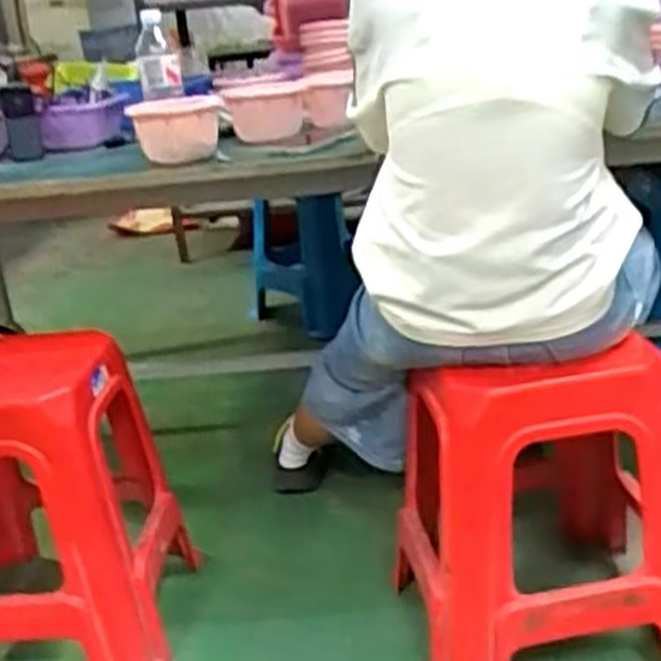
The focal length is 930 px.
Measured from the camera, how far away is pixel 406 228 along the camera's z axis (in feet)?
3.60

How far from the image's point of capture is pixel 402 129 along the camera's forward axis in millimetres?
1107

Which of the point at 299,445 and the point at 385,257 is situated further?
the point at 299,445

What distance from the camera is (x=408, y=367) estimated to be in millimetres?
1257

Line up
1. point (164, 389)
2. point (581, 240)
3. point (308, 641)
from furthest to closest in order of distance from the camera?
point (164, 389)
point (308, 641)
point (581, 240)

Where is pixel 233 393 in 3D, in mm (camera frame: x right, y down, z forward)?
(-234, 153, 2242)

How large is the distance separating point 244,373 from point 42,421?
94.1 centimetres

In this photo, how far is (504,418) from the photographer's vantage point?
111.6 cm

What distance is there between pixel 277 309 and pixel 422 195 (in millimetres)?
1731

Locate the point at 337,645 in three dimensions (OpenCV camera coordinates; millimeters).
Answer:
(10, 483, 1401)

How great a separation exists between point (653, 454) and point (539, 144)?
423 millimetres

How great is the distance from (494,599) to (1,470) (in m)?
0.93

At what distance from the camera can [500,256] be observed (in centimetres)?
108.0

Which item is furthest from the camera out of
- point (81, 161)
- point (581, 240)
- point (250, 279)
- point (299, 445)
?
point (250, 279)

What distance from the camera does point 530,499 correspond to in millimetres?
1589

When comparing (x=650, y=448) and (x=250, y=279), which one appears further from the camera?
(x=250, y=279)

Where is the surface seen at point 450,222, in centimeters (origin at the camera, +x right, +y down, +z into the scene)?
(13.8, -12.4, 107.2)

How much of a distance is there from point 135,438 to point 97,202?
0.40m

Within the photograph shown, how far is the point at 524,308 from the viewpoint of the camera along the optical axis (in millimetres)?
1107

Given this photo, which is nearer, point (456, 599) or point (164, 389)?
point (456, 599)

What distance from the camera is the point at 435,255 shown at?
3.611 feet

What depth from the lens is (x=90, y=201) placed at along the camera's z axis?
1455 mm

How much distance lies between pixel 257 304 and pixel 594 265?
1.77 metres
